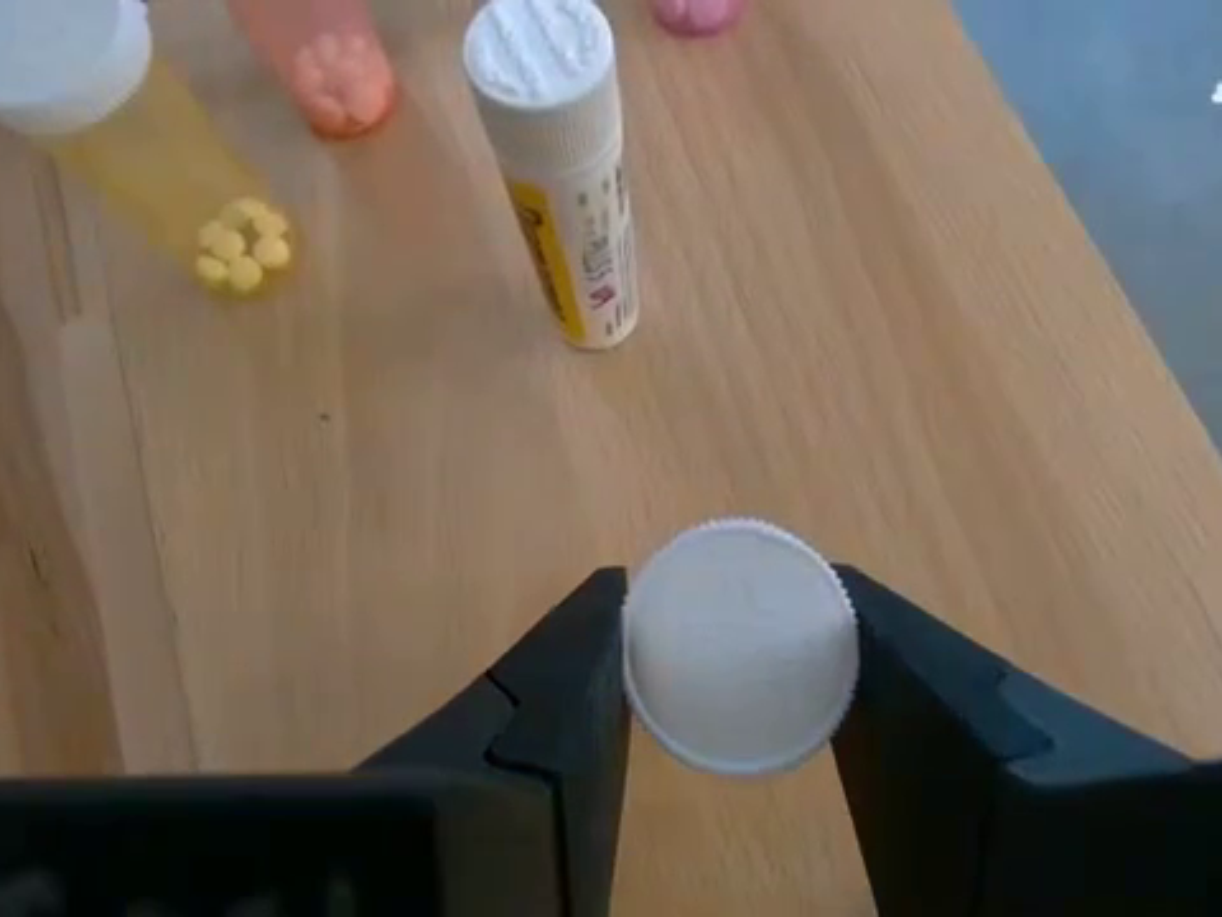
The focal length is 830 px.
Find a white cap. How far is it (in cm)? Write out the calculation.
Pixel: (742, 620)
Edges: (740, 520), (740, 773)
Size in the image = 773 - 520 = 253 px
Real size ~ 2.7 cm
Distance from the camera = focal length * real size / size in the image = 830 * 2.7 / 253 = 8.9 cm
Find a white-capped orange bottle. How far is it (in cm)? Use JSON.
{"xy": [306, 54], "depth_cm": 16.3}
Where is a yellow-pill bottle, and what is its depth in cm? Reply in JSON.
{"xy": [52, 62], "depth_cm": 11.5}
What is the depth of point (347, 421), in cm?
16.3
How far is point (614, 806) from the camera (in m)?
0.087
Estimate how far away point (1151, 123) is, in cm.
135.0
